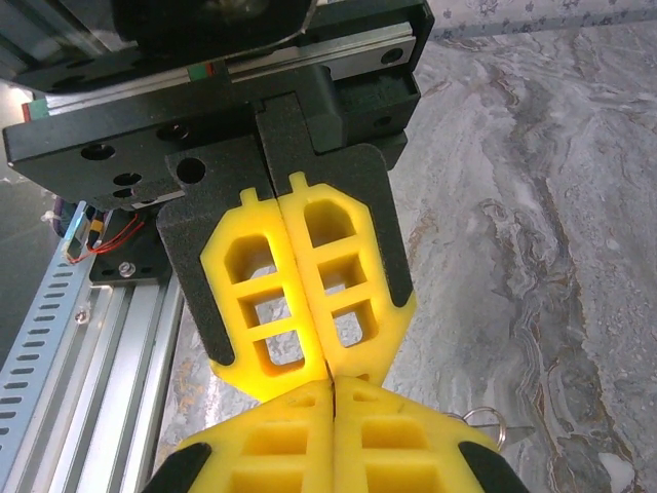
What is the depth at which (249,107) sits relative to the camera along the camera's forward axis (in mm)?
89

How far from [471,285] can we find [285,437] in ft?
0.917

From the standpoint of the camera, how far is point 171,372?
29.9 centimetres

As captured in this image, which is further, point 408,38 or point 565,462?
point 565,462

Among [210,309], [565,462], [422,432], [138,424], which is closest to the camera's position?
[422,432]

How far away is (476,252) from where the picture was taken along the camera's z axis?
34.2 cm

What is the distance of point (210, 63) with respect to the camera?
0.294 feet

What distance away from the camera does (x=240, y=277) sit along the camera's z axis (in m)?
0.097

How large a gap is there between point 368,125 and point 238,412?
0.230 meters

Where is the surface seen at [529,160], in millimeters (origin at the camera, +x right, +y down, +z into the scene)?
(200, -87, 401)

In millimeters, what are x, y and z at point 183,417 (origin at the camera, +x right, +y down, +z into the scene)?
(-103, 119, 279)

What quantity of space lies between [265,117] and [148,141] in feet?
0.087

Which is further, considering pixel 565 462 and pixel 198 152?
pixel 565 462

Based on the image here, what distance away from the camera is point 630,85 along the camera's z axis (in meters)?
0.460

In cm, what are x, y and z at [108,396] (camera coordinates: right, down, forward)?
(-16.3, 11.0, 29.2)

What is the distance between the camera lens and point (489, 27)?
0.584 meters

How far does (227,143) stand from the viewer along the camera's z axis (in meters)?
0.090

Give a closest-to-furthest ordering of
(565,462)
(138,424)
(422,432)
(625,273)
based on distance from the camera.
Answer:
(422,432) → (565,462) → (138,424) → (625,273)

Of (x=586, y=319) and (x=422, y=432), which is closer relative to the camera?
(x=422, y=432)

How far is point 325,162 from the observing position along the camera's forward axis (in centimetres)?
8.9

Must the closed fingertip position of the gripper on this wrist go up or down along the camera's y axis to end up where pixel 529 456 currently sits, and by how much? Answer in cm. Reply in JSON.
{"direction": "down", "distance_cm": 9.6}

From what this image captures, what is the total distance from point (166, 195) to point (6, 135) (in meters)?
0.043

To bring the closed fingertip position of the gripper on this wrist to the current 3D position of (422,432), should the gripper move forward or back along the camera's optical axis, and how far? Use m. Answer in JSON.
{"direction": "back", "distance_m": 0.026}

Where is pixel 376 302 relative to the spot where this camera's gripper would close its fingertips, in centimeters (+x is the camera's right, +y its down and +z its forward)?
(1.0, -2.2, 0.1)

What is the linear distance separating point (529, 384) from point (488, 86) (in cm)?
35.6

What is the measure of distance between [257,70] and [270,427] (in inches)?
3.06

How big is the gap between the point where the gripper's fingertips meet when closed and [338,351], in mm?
11
